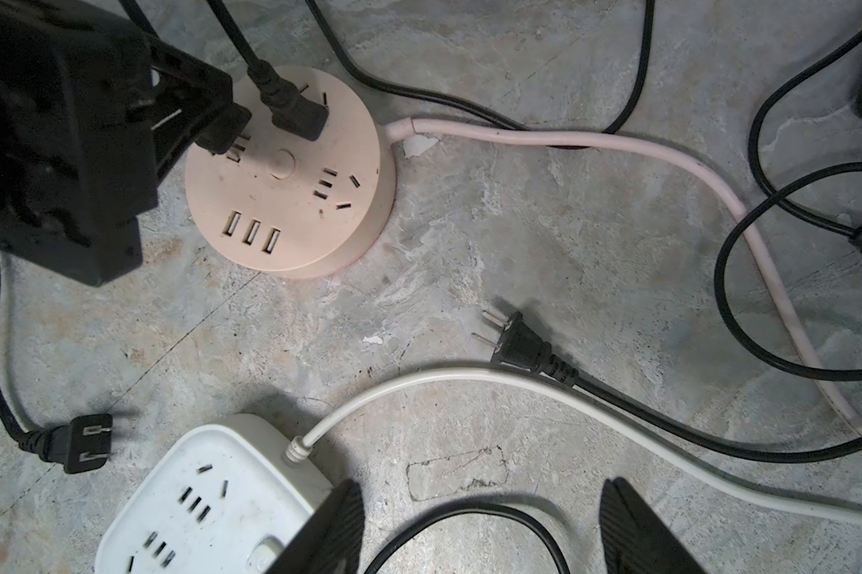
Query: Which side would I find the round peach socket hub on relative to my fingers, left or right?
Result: Left.
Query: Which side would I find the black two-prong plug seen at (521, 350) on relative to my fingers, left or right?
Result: Right.
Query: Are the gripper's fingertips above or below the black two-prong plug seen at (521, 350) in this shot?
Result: Below.
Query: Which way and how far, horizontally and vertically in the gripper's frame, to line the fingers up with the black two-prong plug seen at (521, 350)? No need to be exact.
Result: 2 cm right; 4 cm down.
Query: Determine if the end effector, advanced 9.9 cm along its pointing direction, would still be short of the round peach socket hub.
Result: Yep.
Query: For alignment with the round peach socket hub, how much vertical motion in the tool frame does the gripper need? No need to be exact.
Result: 3 cm up.
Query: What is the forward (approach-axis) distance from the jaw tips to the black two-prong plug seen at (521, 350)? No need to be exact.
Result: 11 cm.
